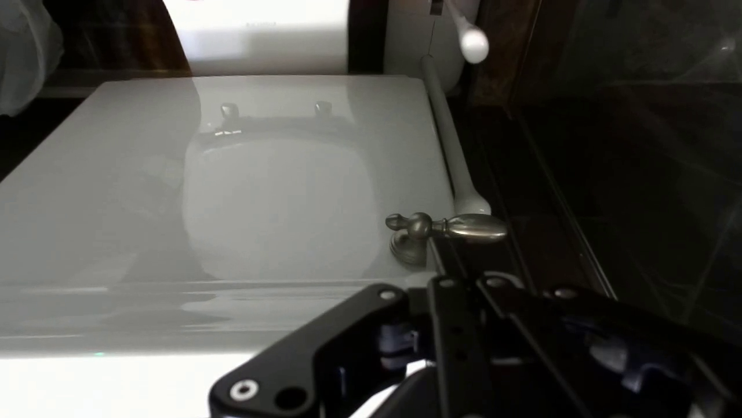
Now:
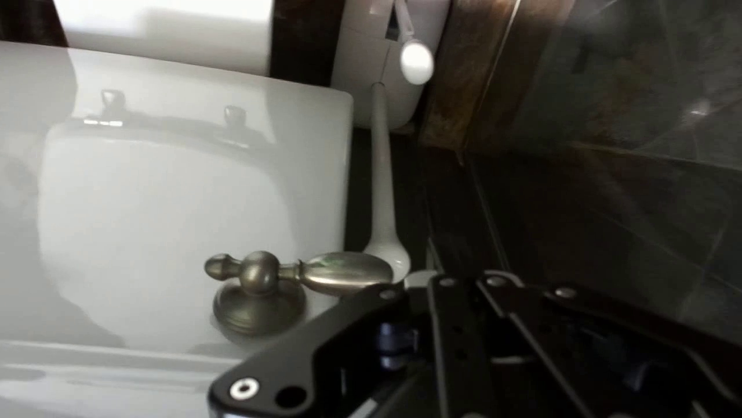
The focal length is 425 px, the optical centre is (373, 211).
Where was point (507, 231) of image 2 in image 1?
[560, 173]
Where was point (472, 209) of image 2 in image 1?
[527, 158]
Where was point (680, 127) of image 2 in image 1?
[719, 51]
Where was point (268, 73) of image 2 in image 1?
[346, 71]
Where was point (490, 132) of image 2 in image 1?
[533, 84]
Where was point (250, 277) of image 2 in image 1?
[416, 229]
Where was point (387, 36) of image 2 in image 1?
[431, 12]
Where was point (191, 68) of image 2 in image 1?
[291, 77]
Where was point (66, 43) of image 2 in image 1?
[190, 72]
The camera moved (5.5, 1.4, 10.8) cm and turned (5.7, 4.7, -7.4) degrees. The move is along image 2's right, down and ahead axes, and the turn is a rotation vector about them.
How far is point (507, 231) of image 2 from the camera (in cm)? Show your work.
Same point in image 1: (560, 173)
Lens distortion: small
With the camera's turn undone = (560, 173) rotated by (-5.7, -4.7, 7.4) degrees = (520, 237)
Parallax in x = 520 - 507 = 13 px
Pixels from centre = 520 - 373 = 147 px
Depth = (focal length * move right - pixels from centre * move ahead) / parallax = (425 * 5.5 - 147 * 10.8) / 13 = (2337.5 - 1587.6) / 13 = 749.9 / 13 = 57.7 cm
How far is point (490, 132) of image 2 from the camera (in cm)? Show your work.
Same point in image 1: (533, 84)
Lens distortion: small
With the camera's turn undone = (533, 84) rotated by (-5.7, -4.7, 7.4) degrees = (503, 150)
Parallax in y = 150 - 132 = 18 px
Pixels from centre = 150 - 211 = -61 px
Depth = (focal length * move down - pixels from centre * move ahead) / parallax = (425 * 1.4 - (-61) * 10.8) / 18 = (595 - (-658.8)) / 18 = 1253.8 / 18 = 69.7 cm
